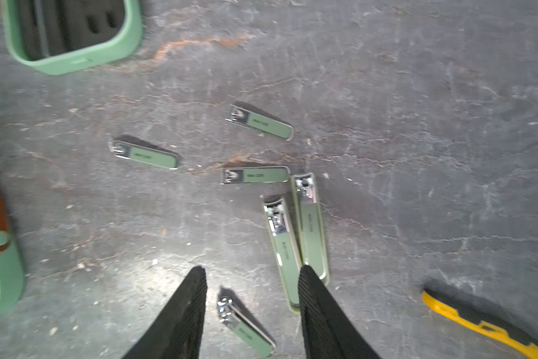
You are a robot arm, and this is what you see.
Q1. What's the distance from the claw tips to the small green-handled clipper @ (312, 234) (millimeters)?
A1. 92 millimeters.

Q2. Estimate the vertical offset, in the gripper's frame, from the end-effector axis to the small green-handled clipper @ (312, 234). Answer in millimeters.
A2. Down: 38 millimeters.

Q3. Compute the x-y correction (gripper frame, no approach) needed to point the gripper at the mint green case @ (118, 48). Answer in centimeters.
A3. Left: 11.7 centimeters; up: 8.7 centimeters.

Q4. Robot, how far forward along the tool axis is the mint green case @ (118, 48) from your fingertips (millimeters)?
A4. 142 millimeters.

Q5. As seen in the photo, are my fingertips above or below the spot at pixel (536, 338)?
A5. Above.

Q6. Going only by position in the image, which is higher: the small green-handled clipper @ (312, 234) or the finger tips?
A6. The small green-handled clipper @ (312, 234).

